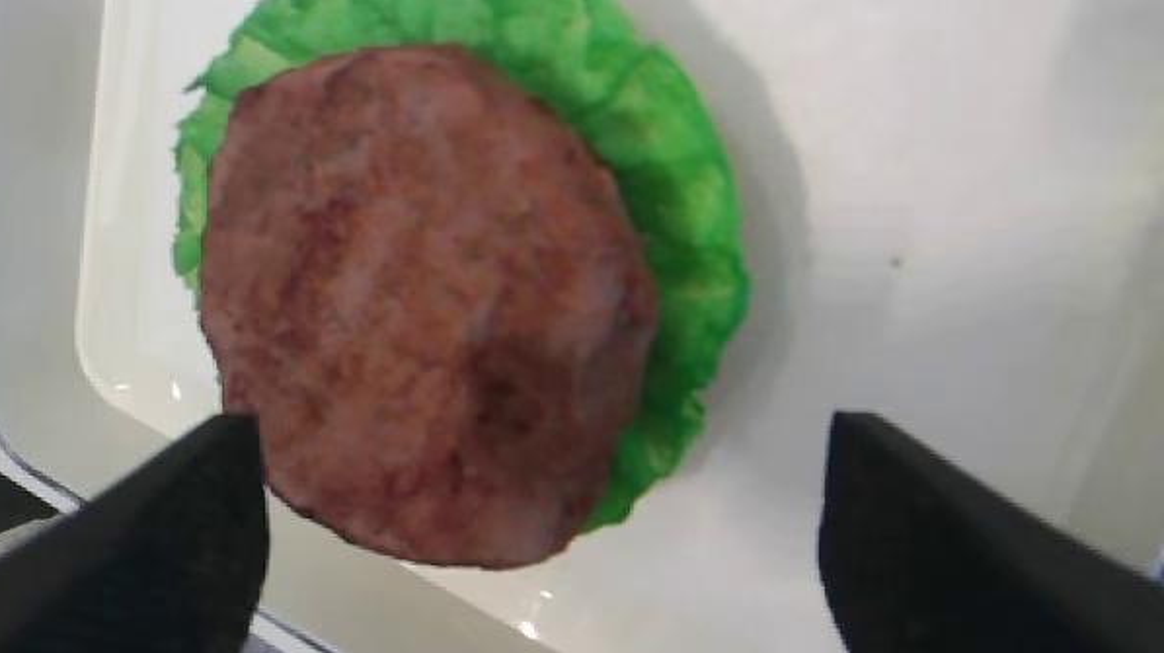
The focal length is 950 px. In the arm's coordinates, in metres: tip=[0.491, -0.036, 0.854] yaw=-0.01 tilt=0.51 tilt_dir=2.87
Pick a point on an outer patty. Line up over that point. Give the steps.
Outer patty: pixel (429, 299)
Going straight down, the gripper lands at: (639, 393)
Offset right in the image ≈ -0.029 m
Offset up in the image ≈ 0.016 m
Image right, in the arm's axes = (cos(yaw), sin(yaw)) = (cos(-0.01), sin(-0.01)) = (1.000, -0.010)
Image up, in the arm's axes = (-sin(yaw), cos(yaw)) = (0.010, 1.000)
Move = offset right × image right + offset up × image up = -0.029 × (1.000, -0.010) + 0.016 × (0.010, 1.000) = (-0.029, 0.016) m
New position = tip + move = (0.491, -0.036) + (-0.029, 0.016) = (0.462, -0.020) m
Length of the move = √((-0.029)² + 0.016²) = 0.033 m
Lined up already (within 0.02 m)? 0.033 ≥ 0.02, so no
